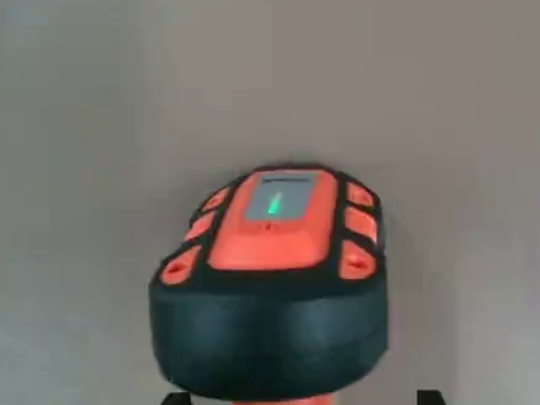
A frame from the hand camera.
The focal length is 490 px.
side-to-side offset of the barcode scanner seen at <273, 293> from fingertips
0.7 cm left.
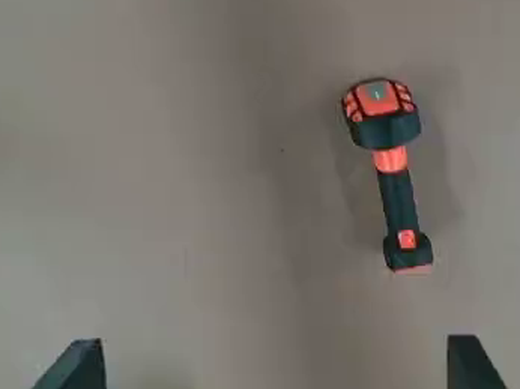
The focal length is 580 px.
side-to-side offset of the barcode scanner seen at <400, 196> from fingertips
9.2 cm right.
